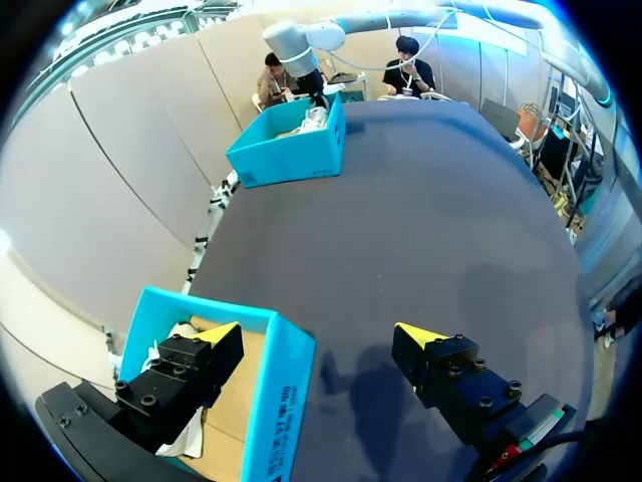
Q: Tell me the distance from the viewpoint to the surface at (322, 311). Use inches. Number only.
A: 13.5
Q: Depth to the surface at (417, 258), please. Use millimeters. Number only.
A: 351
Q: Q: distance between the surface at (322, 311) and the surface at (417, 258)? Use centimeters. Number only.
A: 19.2
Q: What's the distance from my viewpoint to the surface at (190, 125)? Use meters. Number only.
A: 1.504
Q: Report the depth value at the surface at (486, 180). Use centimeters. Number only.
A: 41.1
